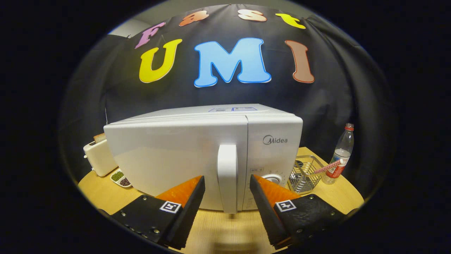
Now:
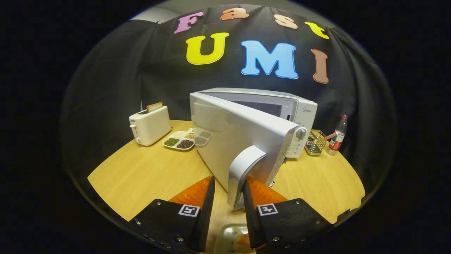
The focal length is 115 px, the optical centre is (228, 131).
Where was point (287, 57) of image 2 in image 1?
[253, 54]
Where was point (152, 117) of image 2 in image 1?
[98, 149]
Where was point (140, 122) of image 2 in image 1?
[88, 153]
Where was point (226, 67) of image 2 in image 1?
[178, 80]
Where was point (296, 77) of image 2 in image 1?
[268, 79]
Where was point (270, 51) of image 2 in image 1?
[229, 51]
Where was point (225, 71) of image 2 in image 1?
[178, 85]
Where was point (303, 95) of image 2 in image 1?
[284, 104]
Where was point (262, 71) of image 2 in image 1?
[220, 79]
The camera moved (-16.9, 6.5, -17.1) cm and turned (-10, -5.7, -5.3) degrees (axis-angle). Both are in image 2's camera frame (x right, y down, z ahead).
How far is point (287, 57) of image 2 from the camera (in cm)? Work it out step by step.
In image 1: (253, 54)
Lens distortion: too large to triangulate
Depth by eye ~ 49.5 cm
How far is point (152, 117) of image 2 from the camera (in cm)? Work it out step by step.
In image 1: (98, 149)
Lens distortion: too large to triangulate
Depth by eye ~ 45.8 cm
